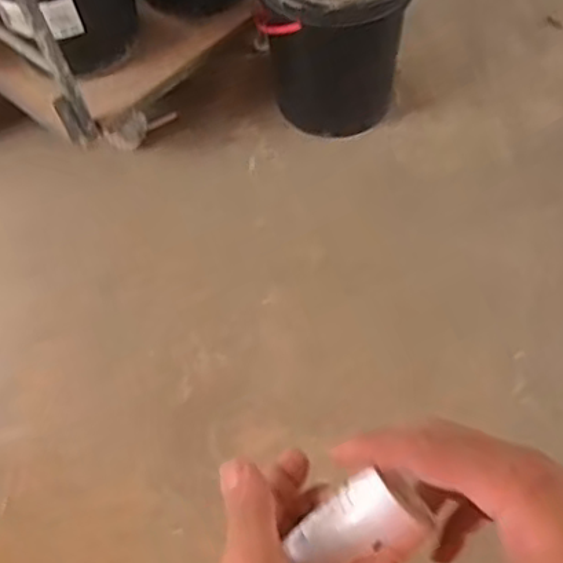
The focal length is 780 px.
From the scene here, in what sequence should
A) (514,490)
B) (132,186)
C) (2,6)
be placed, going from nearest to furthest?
(514,490), (2,6), (132,186)

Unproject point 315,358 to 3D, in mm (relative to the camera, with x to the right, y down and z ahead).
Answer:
(66, 146, 1497)

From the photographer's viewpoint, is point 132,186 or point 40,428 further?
point 132,186

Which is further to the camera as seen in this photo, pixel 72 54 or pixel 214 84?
pixel 214 84

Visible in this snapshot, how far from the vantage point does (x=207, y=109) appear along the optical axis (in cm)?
169.9

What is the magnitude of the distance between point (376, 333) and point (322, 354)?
112 mm

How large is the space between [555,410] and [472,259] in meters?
0.34

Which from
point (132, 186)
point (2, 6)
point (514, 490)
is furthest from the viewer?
point (132, 186)

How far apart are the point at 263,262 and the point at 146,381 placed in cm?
33.0

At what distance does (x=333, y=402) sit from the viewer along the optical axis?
146.7cm

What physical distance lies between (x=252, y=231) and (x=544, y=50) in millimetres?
717

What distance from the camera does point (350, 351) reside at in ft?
4.92

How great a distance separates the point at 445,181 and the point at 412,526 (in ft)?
4.29

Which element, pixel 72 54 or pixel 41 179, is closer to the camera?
pixel 72 54

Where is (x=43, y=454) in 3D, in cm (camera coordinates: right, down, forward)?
(-42.7, 31.1, 143.3)

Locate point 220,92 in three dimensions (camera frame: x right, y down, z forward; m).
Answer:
(-0.132, -0.411, 1.693)

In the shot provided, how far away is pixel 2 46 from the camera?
1574 mm

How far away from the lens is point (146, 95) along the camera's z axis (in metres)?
1.64

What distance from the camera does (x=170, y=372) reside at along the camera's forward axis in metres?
1.49

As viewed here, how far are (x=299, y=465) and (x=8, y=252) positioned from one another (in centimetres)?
134.1

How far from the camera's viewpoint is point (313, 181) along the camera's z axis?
5.409 ft

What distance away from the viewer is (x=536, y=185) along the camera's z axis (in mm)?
1458

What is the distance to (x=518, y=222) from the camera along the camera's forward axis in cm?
146.4
